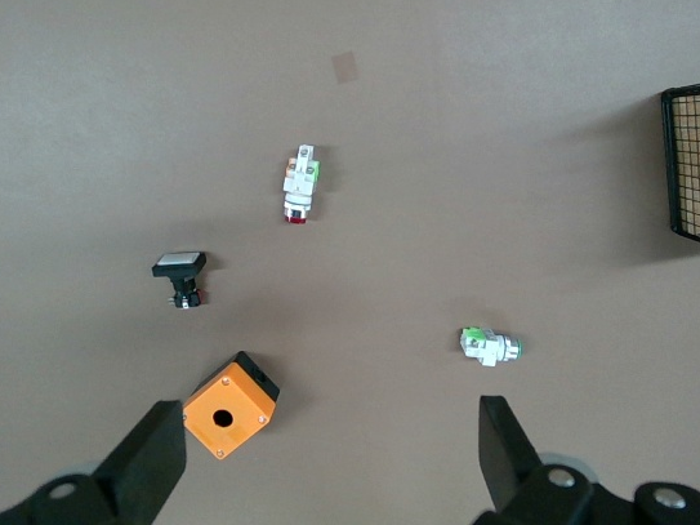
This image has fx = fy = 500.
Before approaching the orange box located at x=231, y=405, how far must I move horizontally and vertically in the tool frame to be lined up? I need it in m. 0.133 left, 0.164 down
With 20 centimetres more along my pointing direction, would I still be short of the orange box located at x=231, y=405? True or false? True.
